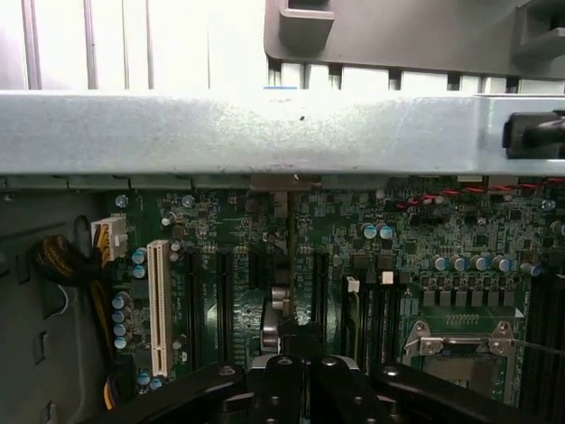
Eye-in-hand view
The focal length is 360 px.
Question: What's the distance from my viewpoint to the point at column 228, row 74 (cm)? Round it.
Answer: ~23 centimetres

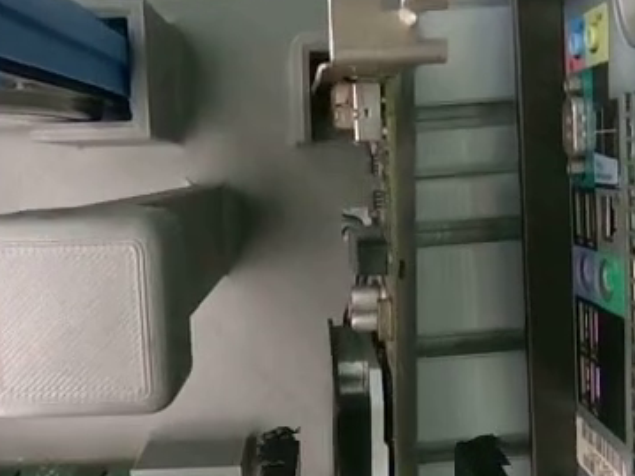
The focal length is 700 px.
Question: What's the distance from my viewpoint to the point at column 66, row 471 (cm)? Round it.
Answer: ~24 centimetres

